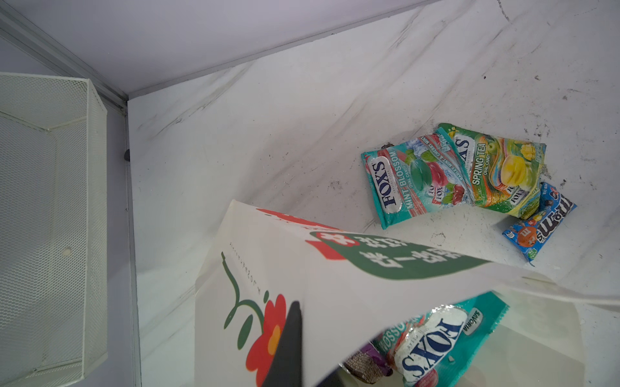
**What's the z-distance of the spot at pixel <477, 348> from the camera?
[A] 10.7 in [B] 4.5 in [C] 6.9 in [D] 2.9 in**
C

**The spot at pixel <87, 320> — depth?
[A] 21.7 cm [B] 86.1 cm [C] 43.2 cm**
A

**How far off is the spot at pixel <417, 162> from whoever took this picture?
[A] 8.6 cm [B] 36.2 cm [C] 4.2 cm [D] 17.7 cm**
B

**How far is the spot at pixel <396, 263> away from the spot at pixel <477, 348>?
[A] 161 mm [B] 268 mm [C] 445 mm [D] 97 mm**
A

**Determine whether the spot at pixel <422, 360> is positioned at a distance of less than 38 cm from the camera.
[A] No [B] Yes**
B

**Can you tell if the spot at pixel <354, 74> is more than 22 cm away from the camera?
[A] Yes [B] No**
A

